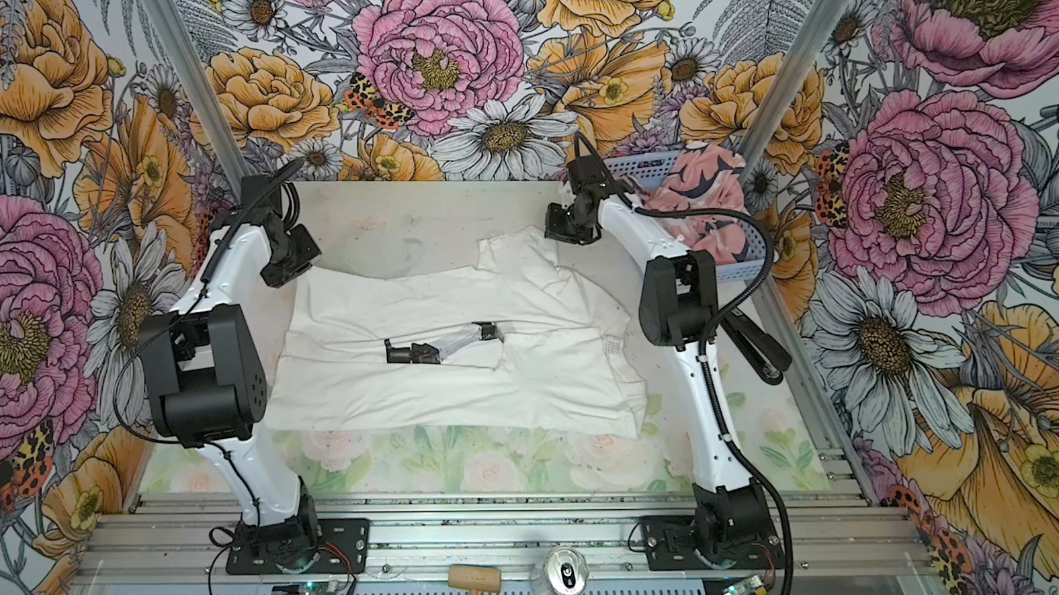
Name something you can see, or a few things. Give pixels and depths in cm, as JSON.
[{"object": "aluminium front rail", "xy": [136, 544], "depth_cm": 77.7}, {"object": "wooden mallet", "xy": [480, 574], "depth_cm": 71.6}]
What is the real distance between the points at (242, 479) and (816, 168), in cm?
109.1
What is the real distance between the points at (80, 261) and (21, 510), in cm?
32.6
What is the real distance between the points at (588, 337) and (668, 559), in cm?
36.3
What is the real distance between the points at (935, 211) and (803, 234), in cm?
28.6
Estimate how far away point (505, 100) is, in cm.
109.6
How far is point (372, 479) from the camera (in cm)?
81.8
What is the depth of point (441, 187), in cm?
125.7
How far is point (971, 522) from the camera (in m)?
0.688
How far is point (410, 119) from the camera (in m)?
1.136
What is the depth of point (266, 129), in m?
1.148
